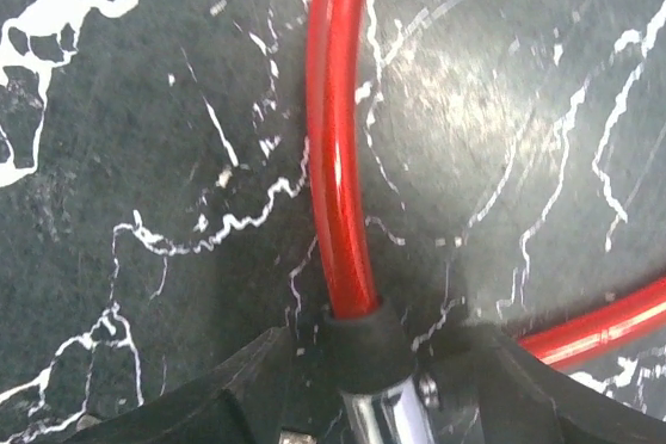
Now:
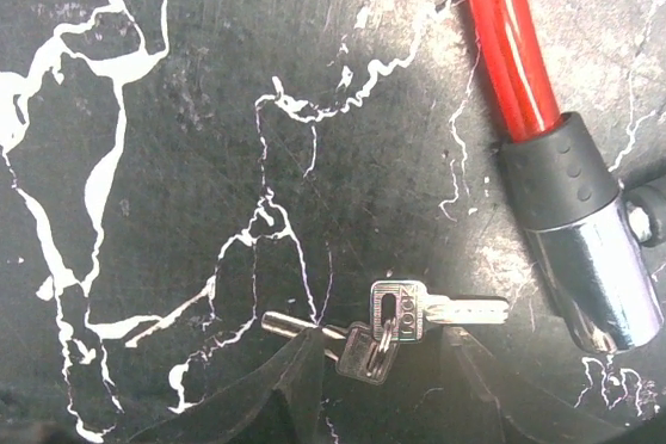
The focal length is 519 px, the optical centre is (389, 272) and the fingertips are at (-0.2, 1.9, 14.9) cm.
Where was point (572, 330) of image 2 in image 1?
out of view
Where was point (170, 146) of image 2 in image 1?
[23, 249]
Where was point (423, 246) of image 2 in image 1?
[252, 374]
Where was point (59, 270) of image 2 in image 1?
out of view
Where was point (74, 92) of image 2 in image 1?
out of view
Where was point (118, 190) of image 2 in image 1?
out of view
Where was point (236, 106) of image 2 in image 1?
[95, 228]
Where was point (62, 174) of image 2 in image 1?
out of view
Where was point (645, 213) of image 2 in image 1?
[435, 387]
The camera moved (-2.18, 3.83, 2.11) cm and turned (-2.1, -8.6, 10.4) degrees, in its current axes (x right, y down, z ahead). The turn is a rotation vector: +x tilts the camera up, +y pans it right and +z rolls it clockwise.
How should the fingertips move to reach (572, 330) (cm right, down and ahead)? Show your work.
In image 1: out of view, so can't triangulate
Depth ≈ 14.3 cm
Right of the camera = (x − centre x) × depth / focal length = (572 − 389) × 14.3 / 519 = 5.0 cm
Down from the camera = (y − centre y) × depth / focal length = (330 − 272) × 14.3 / 519 = 1.6 cm
From the fingertips = (right, down, depth) − fingertips = (5.0, 1.6, 14.3) − (-0.2, 1.9, 14.9) = (5.2, -0.3, -0.6) cm
Is that point where the fingertips would close? no
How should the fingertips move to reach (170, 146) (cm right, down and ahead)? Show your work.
In image 1: (23, 249)
Lens distortion: small
Without the rotation = (23, 249) rotated by (2.1, 8.6, -10.4) degrees = (129, 287)
Disparity in y = 287 − 146 = 141 px
Pixels from centre = 287 − 272 = 15 px
Depth = (focal length × move down − pixels from centre × move ahead) / disparity = (519 × 3.83 − 15 × 2.11) / 141 = (1987.77 − 31.65) / 141 = 1956.12 / 141 = 13.9 cm
Right of the camera = (x − centre x) × depth / focal length = (170 − 389) × 13.9 / 519 = -5.9 cm
Down from the camera = (y − centre y) × depth / focal length = (146 − 272) × 13.9 / 519 = -3.4 cm
From the fingertips = (right, down, depth) − fingertips = (-5.9, -3.4, 13.9) − (-0.2, 1.9, 14.9) = (-5.7, -5.3, -1.0) cm
Is that point where the fingertips would close? no
